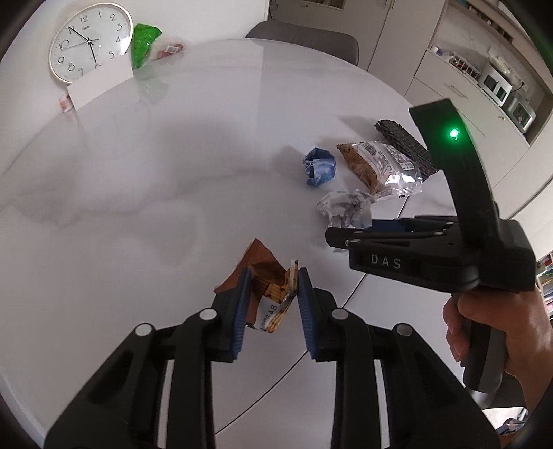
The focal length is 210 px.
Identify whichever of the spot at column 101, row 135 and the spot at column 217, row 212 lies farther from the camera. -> The spot at column 101, row 135.
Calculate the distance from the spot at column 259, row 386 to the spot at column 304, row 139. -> 30.3cm.
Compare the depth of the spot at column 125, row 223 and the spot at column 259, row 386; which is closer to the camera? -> The spot at column 259, row 386.
